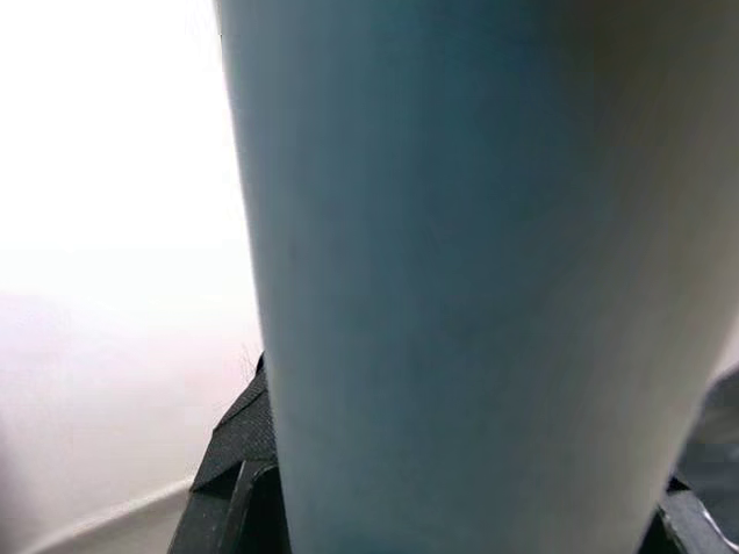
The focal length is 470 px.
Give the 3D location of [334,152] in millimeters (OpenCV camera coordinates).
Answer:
(-4, -13, 51)

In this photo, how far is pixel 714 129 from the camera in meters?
0.05

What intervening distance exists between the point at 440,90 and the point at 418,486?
46mm

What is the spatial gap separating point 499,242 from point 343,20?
0.03 m

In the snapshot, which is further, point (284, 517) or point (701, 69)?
point (284, 517)

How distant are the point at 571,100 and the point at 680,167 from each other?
14mm

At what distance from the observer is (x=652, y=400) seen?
0.185 ft

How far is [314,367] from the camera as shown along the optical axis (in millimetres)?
59

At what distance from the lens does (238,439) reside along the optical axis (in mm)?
73

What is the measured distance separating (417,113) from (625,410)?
42mm

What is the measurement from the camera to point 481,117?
46 millimetres

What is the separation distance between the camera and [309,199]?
0.175 feet

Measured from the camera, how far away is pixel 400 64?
0.04 m

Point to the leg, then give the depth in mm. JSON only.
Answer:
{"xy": [463, 277], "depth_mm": 52}

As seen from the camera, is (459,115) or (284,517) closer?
(459,115)

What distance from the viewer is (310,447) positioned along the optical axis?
63 millimetres

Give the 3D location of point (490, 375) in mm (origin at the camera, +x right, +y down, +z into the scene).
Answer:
(14, 11, 54)
